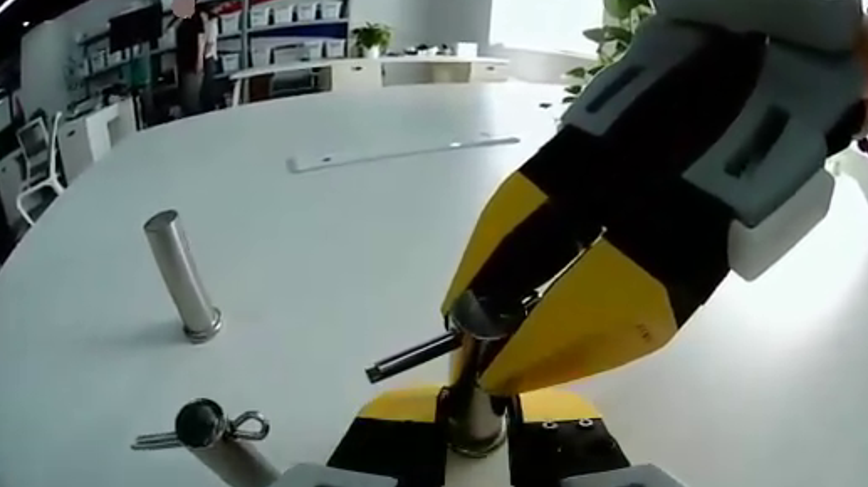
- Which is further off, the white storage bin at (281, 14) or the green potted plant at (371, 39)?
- The white storage bin.
